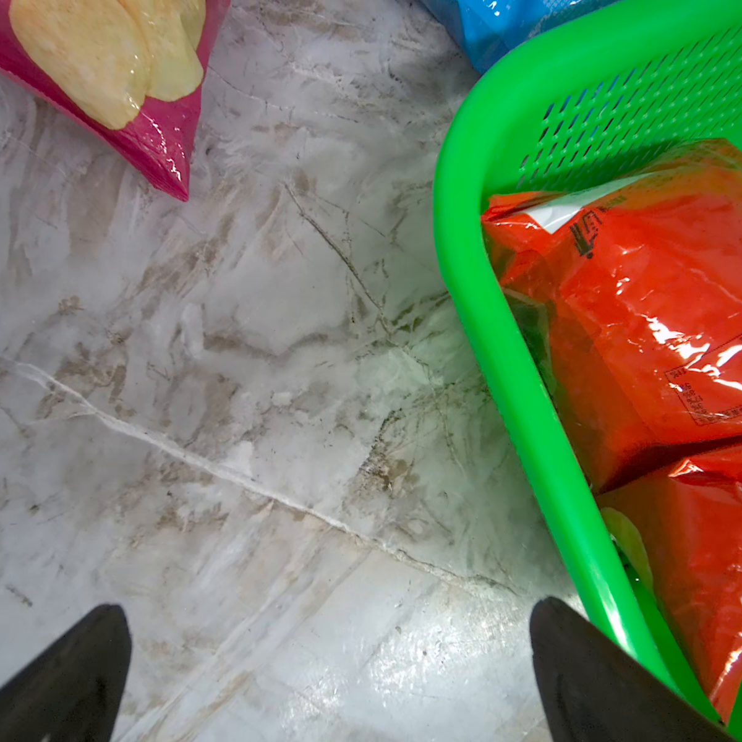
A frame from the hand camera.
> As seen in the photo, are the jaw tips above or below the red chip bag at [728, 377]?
below
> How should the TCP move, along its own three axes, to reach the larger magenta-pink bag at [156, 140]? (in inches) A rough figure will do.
3in left, 4in up and 7in forward
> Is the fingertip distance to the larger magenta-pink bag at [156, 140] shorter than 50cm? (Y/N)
Y
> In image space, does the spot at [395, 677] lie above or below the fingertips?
below
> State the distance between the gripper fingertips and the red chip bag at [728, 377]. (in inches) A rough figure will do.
6in
